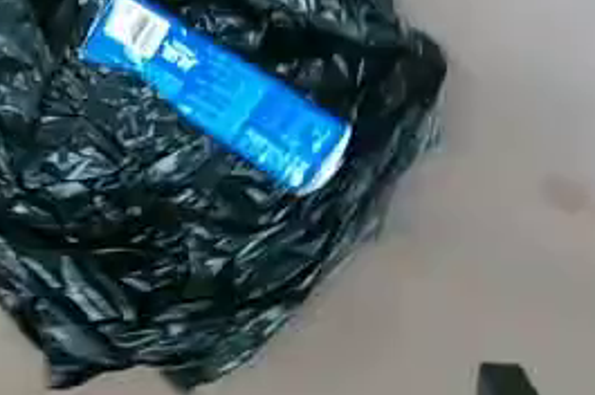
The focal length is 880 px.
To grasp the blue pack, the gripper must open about 2.0 inches.
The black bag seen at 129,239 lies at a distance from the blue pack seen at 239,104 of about 6.0 inches.
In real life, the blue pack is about 7.3 inches long.
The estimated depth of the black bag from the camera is 25.3 inches.
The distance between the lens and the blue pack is 22.2 inches.
